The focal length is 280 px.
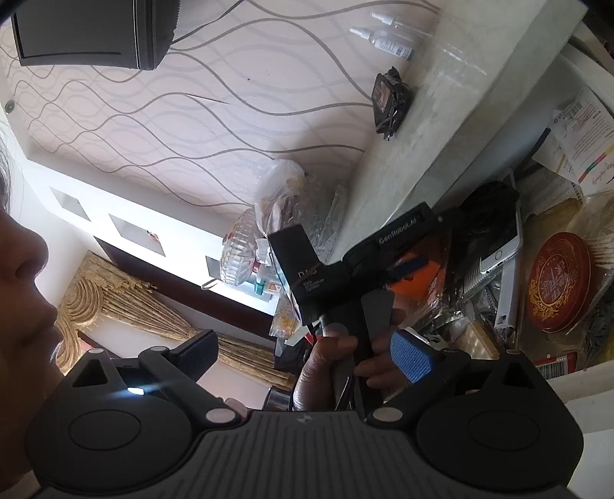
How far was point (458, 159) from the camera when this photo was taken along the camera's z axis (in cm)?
20.0

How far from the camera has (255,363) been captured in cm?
216.5

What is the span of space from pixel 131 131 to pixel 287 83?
0.597 meters

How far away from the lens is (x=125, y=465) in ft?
0.114

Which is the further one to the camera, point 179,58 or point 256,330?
point 256,330

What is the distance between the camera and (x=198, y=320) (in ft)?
7.332

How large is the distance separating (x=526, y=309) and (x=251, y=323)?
2206mm

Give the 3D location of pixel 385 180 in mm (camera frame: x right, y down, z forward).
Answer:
(107, -112, 362)

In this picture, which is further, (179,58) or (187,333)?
(187,333)

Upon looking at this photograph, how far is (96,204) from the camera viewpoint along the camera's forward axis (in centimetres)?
107.3

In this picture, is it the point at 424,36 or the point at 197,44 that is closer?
the point at 424,36

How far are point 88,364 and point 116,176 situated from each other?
124.5 cm

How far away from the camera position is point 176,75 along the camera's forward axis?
0.556m

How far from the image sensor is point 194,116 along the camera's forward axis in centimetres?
67.0

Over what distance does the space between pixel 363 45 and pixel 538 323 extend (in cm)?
53.5

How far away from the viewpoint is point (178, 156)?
81.9cm

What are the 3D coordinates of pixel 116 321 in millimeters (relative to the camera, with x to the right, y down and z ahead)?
(-1592, 476, 1976)
